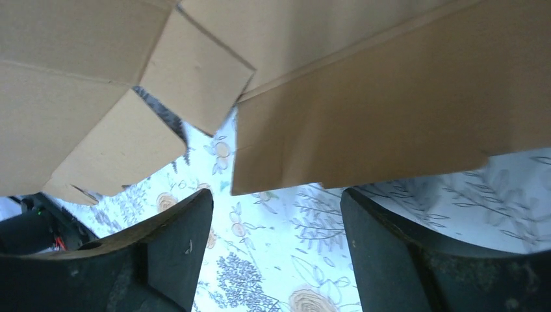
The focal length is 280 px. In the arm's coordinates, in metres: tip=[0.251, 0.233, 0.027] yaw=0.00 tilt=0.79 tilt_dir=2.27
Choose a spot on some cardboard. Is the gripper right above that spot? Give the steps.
Cardboard: at (429, 103)
Spot straight below the gripper: (276, 193)
Gap right in the image: about 0.066 m
Gap up in the image: about 0.050 m
Image right, in the arm's axes = (cos(yaw), sin(yaw)) = (cos(0.00), sin(0.00)) = (1.000, 0.000)
Image up, in the arm's axes = (-sin(yaw), cos(yaw)) = (0.000, 1.000)
Move = gap right * image right + gap up * image up = 0.066 * (1.000, 0.000) + 0.050 * (0.000, 1.000) = (0.066, 0.050) m
Target = tip + move = (0.251, 0.233) + (0.066, 0.050) = (0.317, 0.283) m
Distance to move = sqrt(0.066^2 + 0.050^2) = 0.083 m
Lined up (within 0.02 m)? 0.083 >= 0.02, so no
